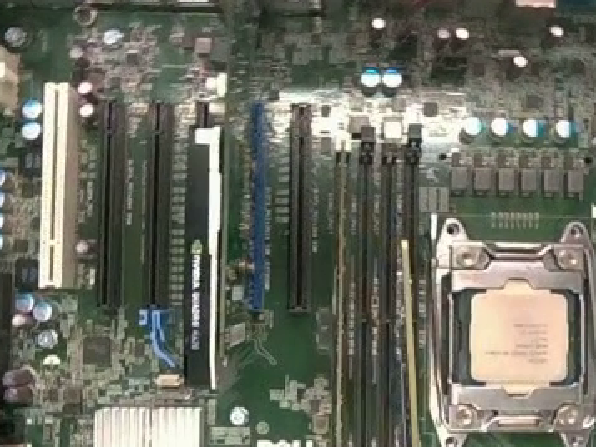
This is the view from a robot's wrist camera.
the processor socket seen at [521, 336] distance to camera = 28 cm.
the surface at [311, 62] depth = 30 cm.
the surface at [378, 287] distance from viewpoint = 29 cm.
